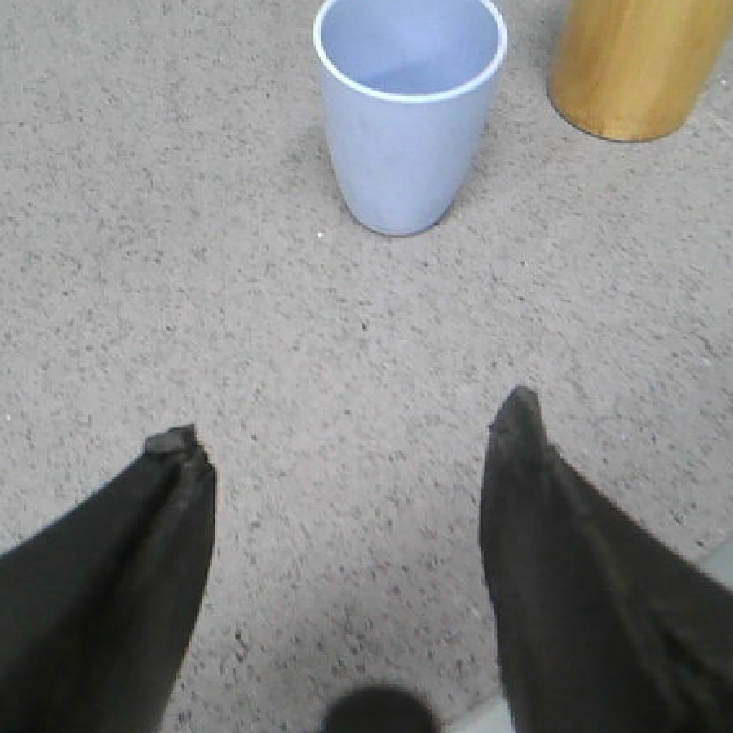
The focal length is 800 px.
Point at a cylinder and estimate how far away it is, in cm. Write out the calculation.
Position in the image: (652, 15)
Edge pixels: (568, 13), (719, 53)
Apparent span = sqrt((719 - 568)**2 + (53 - 13)**2) = 156 px
Actual span ~ 7.6 cm
Depth = focal length * actual span / apparent span = 800 * 7.6 / 156 = 39.0 cm
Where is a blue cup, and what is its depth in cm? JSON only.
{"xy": [411, 41], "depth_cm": 36.5}
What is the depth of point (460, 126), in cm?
32.5
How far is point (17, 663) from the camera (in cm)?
6.2
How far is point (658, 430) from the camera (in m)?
0.346
